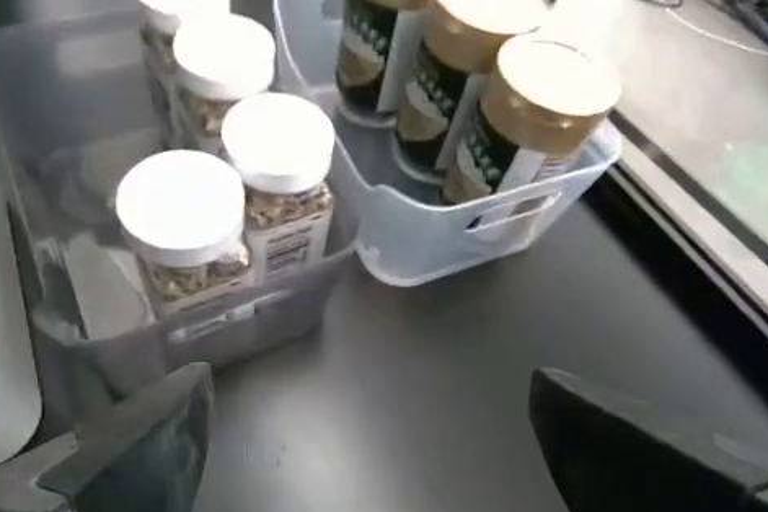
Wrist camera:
How much is the distance from the white-top jar at [180, 189] to the white-topped jar at [224, 48]?
A: 19.2 centimeters B: 8.8 centimeters
Answer: B
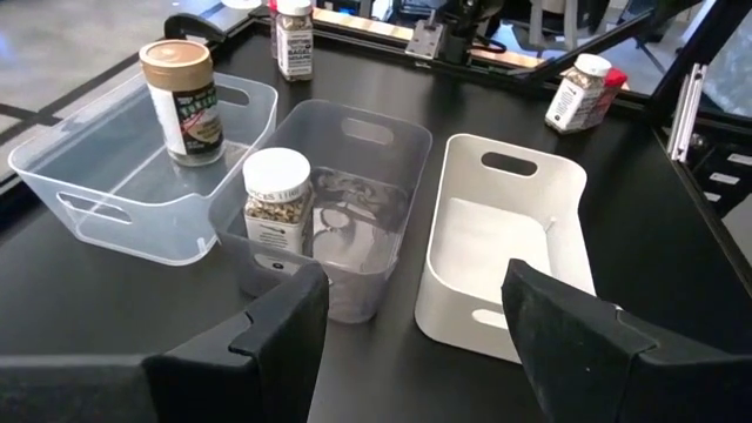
How much is the distance from the tan-topped jar at [176, 59] to the white bin at [505, 216]?
A: 81.4 centimeters B: 381.7 centimeters C: 37.6 centimeters D: 176.3 centimeters
Answer: C
